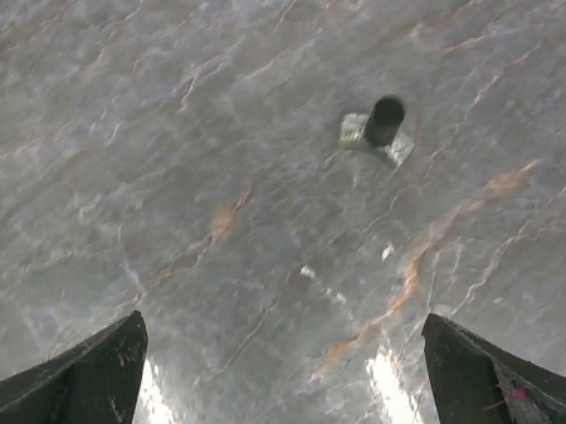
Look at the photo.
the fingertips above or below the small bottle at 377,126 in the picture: below
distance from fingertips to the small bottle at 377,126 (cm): 13
